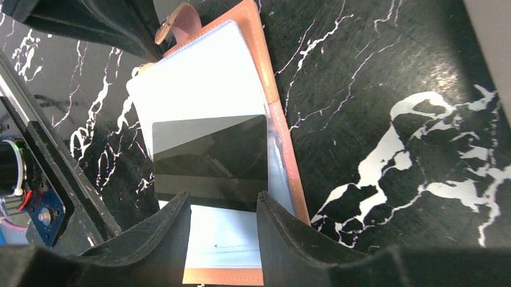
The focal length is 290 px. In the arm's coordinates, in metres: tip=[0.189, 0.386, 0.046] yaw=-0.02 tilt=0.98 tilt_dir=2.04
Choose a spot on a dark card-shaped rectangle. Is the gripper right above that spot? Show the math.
Dark card-shaped rectangle: at (208, 150)
Where the gripper would land: (246, 191)
Gap right in the image ≈ -0.025 m
Gap up in the image ≈ 0.024 m
Image right, in the arm's axes = (cos(yaw), sin(yaw)) = (cos(-0.02), sin(-0.02)) = (1.000, -0.020)
Image up, in the arm's axes = (-sin(yaw), cos(yaw)) = (0.020, 1.000)
Move = gap right × image right + gap up × image up = -0.025 × (1.000, -0.020) + 0.024 × (0.020, 1.000) = (-0.025, 0.025) m
New position = tip + move = (0.189, 0.386) + (-0.025, 0.025) = (0.164, 0.411) m
Length of the move = √((-0.025)² + 0.025²) = 0.035 m
Lined up (within 0.02 m)? 0.035 ≥ 0.02, so no
